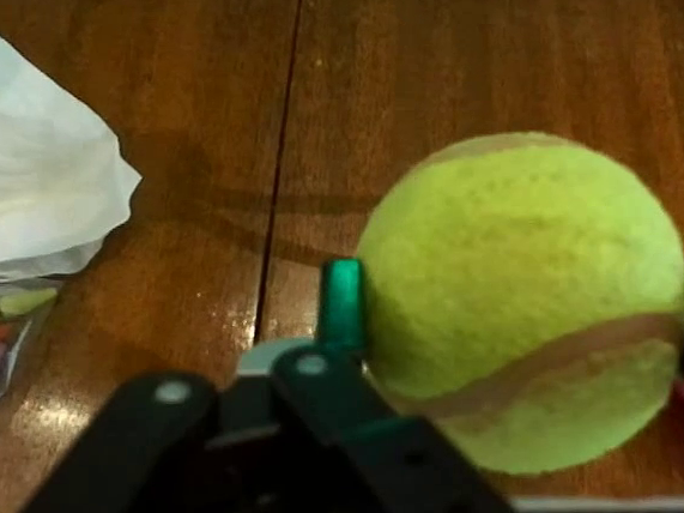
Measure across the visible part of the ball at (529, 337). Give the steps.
True size ≈ 5.8 cm
Opposite edges: (509, 134), (543, 472)
Size in the image = √((543 - 509)² + (472 - 134)²) = 340 px
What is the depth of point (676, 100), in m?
0.403
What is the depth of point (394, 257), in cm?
14.7
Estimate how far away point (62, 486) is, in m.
0.098
